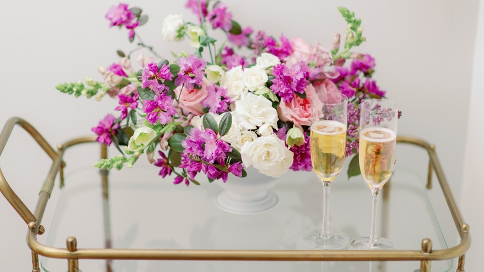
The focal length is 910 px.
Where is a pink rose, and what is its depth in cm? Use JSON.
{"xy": [298, 108], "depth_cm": 141.0}
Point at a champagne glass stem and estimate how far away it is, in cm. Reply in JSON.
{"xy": [374, 218], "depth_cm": 137.9}
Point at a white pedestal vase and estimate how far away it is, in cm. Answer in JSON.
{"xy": [247, 193], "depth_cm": 153.1}
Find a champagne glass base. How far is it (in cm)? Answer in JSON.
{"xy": [325, 241], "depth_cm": 142.1}
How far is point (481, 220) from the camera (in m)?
1.581
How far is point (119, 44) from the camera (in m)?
1.715
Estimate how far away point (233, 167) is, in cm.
137.9
